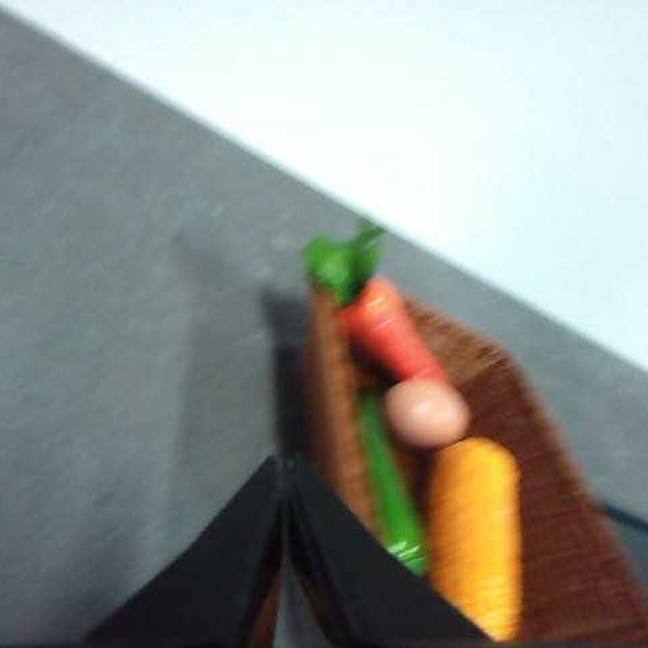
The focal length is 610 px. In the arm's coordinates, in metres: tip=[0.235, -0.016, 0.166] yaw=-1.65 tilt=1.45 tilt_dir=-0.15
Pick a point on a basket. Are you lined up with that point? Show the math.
Basket: at (546, 473)
Spot straight below the gripper: below the picture
Error right in the picture ≈ 0.246 m
Error up in the picture ≈ 0.218 m
Picture right, in the arm's axes = (cos(yaw), sin(yaw)) = (cos(-1.65), sin(-1.65)) = (-0.079, -0.997)
Picture up, in the arm's axes = (-sin(yaw), cos(yaw)) = (0.997, -0.079)
Move = error right · picture right + error up · picture up = 0.246 · (-0.079, -0.997) + 0.218 · (0.997, -0.079) = (0.198, -0.262) m
New position = tip + move = (0.235, -0.016) + (0.198, -0.262) = (0.433, -0.278) m
Length of the move = √(0.198² + (-0.262)²) = 0.328 m
Lined up (within 0.02 m)? 0.328 ≥ 0.02, so no
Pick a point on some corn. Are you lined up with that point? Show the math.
Corn: at (474, 532)
Spot straight below the gripper: below the picture
Error right in the picture ≈ 0.161 m
Error up in the picture ≈ 0.132 m
Picture right, in the arm's axes = (cos(yaw), sin(yaw)) = (cos(-1.65), sin(-1.65)) = (-0.079, -0.997)
Picture up, in the arm's axes = (-sin(yaw), cos(yaw)) = (0.997, -0.079)
Move = error right · picture right + error up · picture up = 0.161 · (-0.079, -0.997) + 0.132 · (0.997, -0.079) = (0.119, -0.171) m
New position = tip + move = (0.235, -0.016) + (0.119, -0.171) = (0.354, -0.187) m
Length of the move = √(0.119² + (-0.171)²) = 0.208 m
Lined up (within 0.02 m)? 0.208 ≥ 0.02, so no
